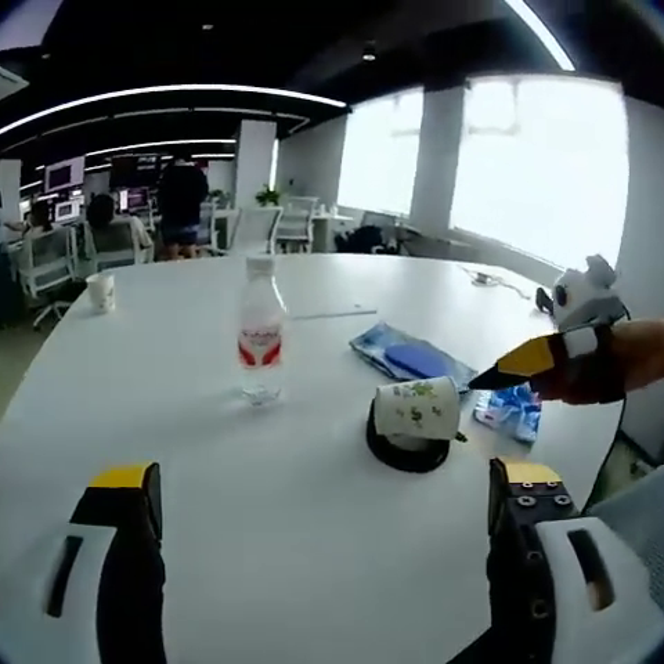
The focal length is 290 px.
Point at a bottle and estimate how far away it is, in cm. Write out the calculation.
Position in the image: (262, 314)
Edge pixels: (240, 329), (283, 331)
Span in pixels = √((283 - 240)² + (331 - 329)²) = 43 px
Real span ≈ 4.5 cm
Distance from the camera = focal length · real span / span in pixels = 290 · 4.5 / 43 = 30.3 cm
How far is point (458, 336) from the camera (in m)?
0.594
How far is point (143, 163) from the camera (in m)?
2.334
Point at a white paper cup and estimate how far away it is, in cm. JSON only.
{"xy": [101, 284], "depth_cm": 50.5}
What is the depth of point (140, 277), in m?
0.774
